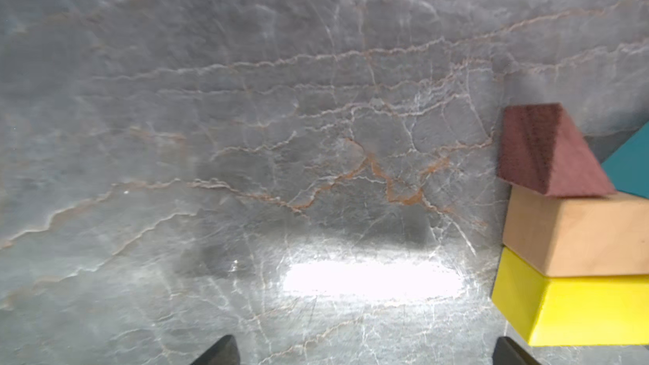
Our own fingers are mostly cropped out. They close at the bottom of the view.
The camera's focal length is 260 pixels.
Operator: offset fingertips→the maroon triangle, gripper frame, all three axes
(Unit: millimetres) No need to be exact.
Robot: 63 mm right, 59 mm up and 23 mm forward.
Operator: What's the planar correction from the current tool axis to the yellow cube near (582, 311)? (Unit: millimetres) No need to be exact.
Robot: 86 mm right and 6 mm up should do it.
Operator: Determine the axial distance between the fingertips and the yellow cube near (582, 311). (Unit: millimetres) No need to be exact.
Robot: 12 mm or so.
